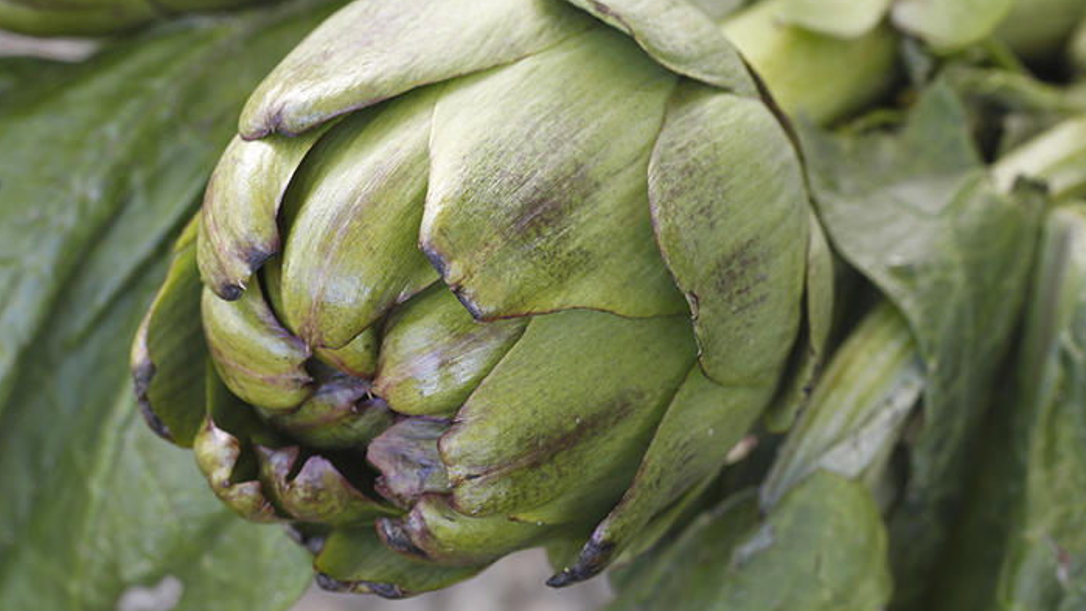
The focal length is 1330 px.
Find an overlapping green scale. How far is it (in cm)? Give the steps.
Pixel: (550, 184)
Opposite edges: (522, 314), (584, 34)
Span in the image = sqrt((584 - 522)^2 + (314 - 34)^2) = 287 px
Actual span ≈ 4.0 cm
Distance = focal length * actual span / span in the image = 1330 * 4.0 / 287 = 18.5 cm
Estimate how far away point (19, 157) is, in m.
0.268
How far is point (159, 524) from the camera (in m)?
0.250
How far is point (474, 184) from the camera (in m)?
0.178
